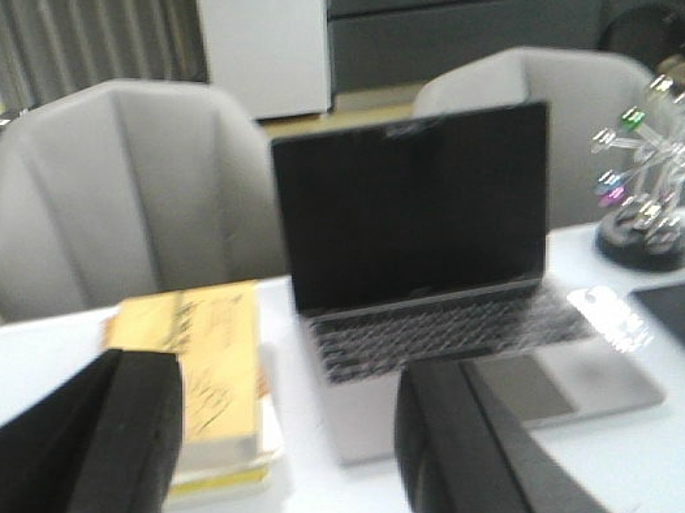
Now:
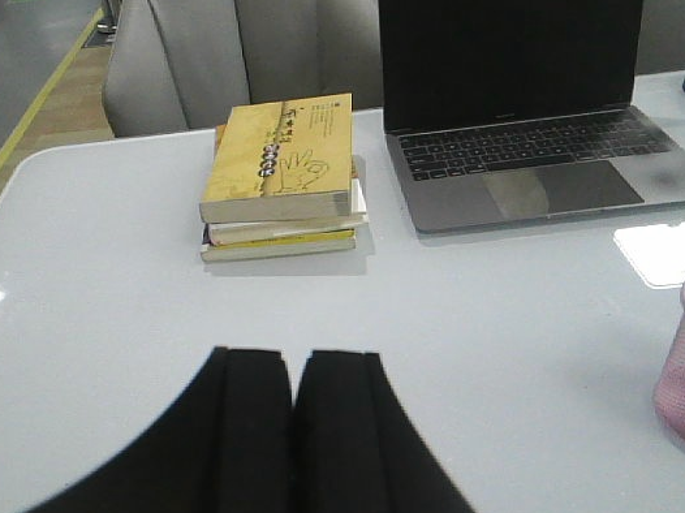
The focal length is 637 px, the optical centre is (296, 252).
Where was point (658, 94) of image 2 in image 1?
[571, 254]
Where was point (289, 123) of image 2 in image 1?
[186, 324]
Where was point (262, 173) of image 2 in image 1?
hidden
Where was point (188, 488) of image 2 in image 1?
on the gripper
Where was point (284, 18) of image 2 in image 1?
[183, 166]
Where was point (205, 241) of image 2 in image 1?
hidden
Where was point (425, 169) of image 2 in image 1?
[342, 367]
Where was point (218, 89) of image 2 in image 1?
[113, 241]
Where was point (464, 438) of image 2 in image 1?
out of view
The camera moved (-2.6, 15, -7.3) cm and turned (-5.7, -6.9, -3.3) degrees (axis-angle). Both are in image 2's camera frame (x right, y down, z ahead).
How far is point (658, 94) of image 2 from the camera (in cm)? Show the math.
In image 1: (571, 254)
Lens distortion: small
Corrected for the turn = (571, 254) rotated by (5.7, 6.9, 3.3) degrees = (670, 208)
Shift in y = 208 - 94 = 114 px
Pixels from centre = 208 - 252 = -44 px
Depth = (focal length · move down - pixels from centre · move ahead) / shift = (637 · 15 - (-44) · (-7.3)) / 114 = (9555 - 321.2) / 114 = 9233.8 / 114 = 81.0 cm
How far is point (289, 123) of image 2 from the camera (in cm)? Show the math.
In image 1: (186, 324)
Lens distortion: small
Corrected for the turn = (186, 324) rotated by (5.7, 6.9, 3.3) degrees = (262, 256)
Shift in y = 256 - 123 = 133 px
Pixels from centre = 256 - 252 = 4 px
Depth = (focal length · move down - pixels from centre · move ahead) / shift = (637 · 15 - 4 · (-7.3)) / 133 = (9555 - (-29.2)) / 133 = 9584.2 / 133 = 72.1 cm
